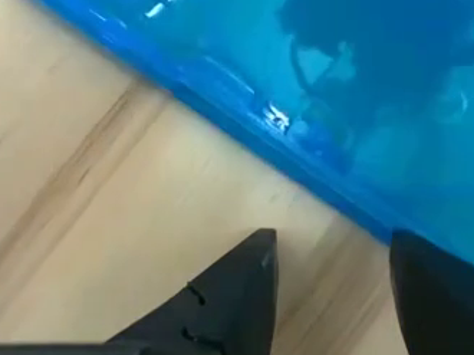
Prompt: Robot, how far are your fingertips from the case at (404, 49)? (in cm)
Response: ~5.4 centimeters

